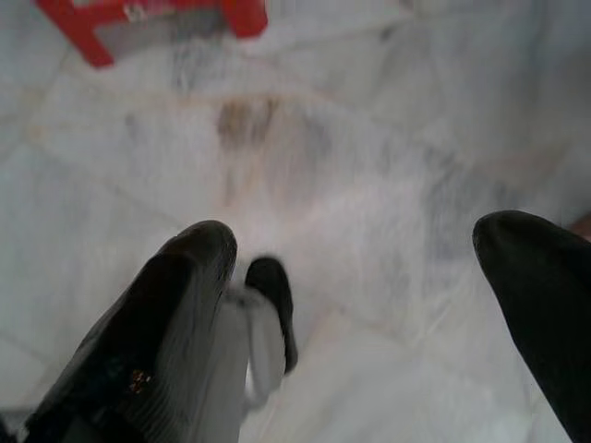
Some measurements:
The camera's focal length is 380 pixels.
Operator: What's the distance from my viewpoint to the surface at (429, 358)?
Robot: ~24 in
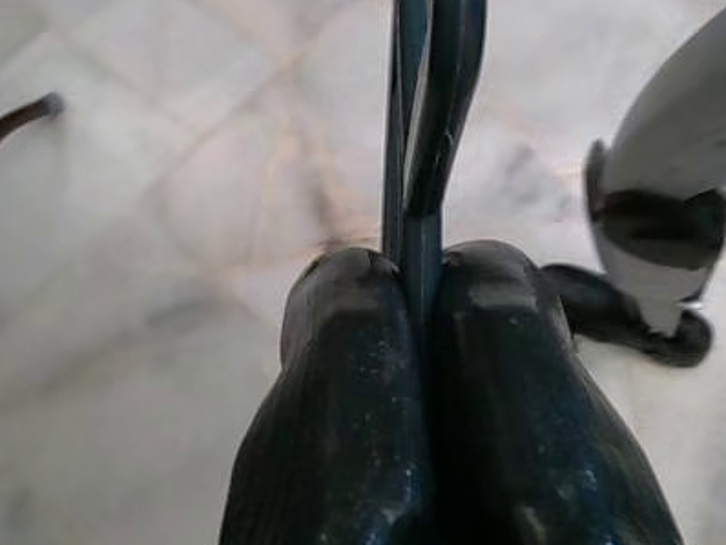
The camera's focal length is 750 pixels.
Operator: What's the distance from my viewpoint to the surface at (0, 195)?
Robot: ~37 in
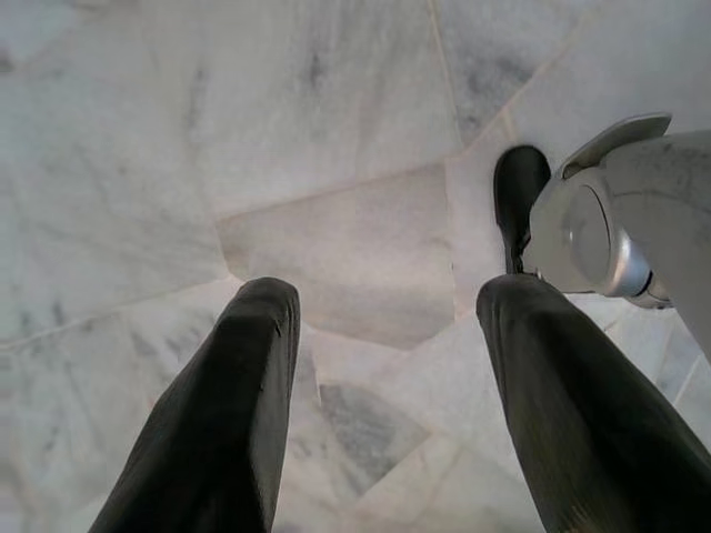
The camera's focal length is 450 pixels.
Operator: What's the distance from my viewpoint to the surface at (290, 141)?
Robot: ~24 in
